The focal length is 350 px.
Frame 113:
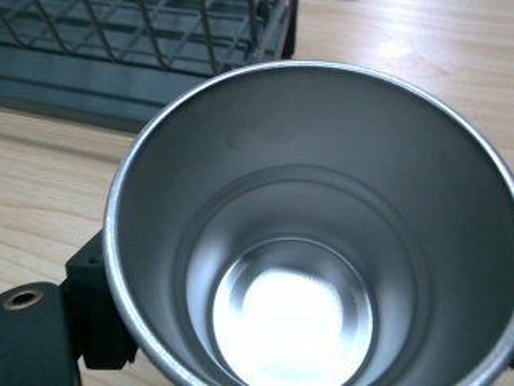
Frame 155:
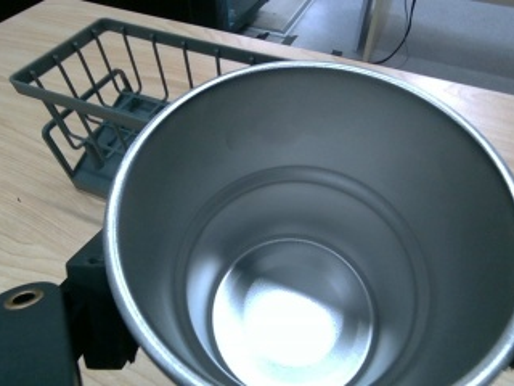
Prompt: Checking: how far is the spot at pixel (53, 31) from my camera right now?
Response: 46.9 cm.

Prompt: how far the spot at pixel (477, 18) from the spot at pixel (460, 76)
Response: 62.3 cm.

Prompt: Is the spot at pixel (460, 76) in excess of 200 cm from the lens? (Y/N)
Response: N.

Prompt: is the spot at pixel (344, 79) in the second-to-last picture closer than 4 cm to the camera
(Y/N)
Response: N.

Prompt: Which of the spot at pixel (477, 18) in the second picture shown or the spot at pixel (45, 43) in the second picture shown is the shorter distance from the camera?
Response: The spot at pixel (45, 43) in the second picture shown.

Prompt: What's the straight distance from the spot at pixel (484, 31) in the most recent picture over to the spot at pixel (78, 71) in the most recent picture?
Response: 208.9 cm.

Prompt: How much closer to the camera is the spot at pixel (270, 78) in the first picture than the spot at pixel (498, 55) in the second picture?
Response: 156.6 cm.

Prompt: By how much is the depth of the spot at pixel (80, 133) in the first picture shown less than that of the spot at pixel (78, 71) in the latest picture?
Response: 19.6 cm.

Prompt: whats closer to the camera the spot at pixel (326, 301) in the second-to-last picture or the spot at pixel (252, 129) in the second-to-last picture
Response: The spot at pixel (252, 129) in the second-to-last picture.

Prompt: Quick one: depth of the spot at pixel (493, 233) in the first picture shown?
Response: 6.0 cm.

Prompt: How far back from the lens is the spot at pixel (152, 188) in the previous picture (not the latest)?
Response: 7.0 cm.

